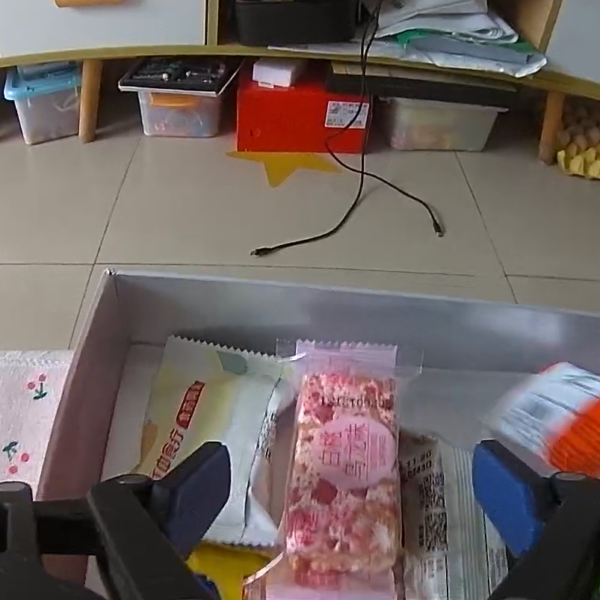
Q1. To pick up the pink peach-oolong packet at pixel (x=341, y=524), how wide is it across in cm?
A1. 3.5cm

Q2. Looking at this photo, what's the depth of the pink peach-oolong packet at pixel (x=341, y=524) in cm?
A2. 16.2cm

